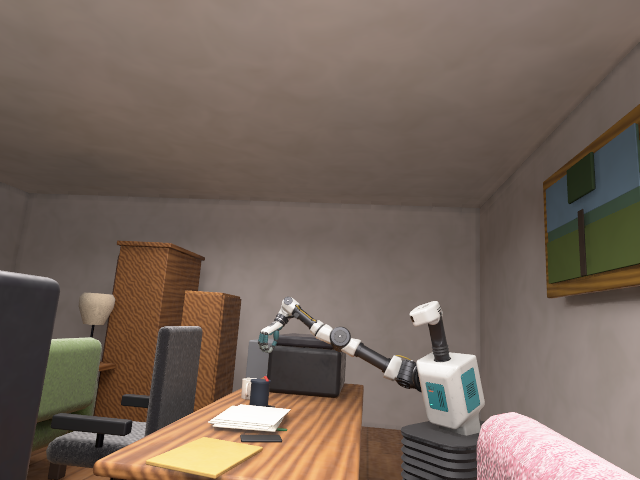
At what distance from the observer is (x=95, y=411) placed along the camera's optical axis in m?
4.17

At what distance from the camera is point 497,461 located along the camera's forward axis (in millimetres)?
813

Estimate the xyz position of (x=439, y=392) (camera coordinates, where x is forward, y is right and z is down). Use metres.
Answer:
(1.668, 0.468, 0.597)

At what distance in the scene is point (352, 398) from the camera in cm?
239.6

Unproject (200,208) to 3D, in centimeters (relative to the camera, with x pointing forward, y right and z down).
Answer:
(575.8, -161.5, -42.6)

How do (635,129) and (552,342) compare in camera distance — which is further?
(552,342)

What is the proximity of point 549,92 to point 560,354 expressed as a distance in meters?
1.76

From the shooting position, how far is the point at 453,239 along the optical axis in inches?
209.07

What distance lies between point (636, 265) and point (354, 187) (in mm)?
3181

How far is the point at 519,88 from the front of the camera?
269.8cm

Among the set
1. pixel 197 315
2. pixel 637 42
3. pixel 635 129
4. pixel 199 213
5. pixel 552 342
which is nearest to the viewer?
pixel 635 129

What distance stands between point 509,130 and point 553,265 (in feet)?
3.64

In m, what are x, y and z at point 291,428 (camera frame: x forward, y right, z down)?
(1.645, -0.110, 0.727)

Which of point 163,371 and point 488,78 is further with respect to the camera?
point 488,78

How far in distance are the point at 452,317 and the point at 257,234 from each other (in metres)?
2.66

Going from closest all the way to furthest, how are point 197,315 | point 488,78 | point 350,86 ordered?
point 488,78 < point 350,86 < point 197,315

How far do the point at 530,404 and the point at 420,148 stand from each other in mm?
2292

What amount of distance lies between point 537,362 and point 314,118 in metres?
2.58

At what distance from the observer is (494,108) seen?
9.704 feet

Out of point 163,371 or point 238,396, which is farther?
point 238,396

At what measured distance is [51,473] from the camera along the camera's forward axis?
2898 millimetres

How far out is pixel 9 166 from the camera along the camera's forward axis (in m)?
4.94

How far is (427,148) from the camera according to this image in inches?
145.13
